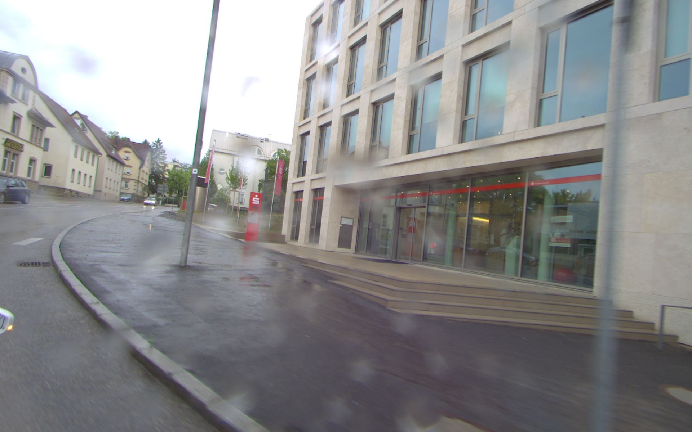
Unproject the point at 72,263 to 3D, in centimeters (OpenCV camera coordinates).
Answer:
(-506, 67, 655)

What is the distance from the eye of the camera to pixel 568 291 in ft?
29.7

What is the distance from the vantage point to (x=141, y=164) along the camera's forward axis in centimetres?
7984

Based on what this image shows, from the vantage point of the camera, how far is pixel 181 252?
31.3 feet

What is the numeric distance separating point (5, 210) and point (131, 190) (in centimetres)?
7031

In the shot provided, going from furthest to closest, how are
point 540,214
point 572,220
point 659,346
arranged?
point 540,214, point 572,220, point 659,346

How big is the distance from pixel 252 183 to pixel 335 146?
1903 inches

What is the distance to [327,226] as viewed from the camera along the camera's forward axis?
19.4 metres

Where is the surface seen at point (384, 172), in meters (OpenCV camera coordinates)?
(1.64, -2.29, 15.84)

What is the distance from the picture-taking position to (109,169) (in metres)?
59.2

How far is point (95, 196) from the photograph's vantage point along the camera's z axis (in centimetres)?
5656

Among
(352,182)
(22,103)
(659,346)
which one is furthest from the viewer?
(22,103)

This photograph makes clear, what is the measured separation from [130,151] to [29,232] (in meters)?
78.8

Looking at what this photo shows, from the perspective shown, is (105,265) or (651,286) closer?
(105,265)

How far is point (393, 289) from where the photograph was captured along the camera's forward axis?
7.05 metres

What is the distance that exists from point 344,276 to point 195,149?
4.35 m

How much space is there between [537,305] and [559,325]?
72 cm

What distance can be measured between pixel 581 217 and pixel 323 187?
33580mm

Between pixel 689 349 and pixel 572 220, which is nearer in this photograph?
pixel 689 349

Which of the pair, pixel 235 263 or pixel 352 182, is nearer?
pixel 235 263

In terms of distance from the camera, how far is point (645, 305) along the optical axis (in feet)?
24.4

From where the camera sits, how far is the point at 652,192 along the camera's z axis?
24.9 feet

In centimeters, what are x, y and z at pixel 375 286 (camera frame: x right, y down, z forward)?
(59, 122, 744)
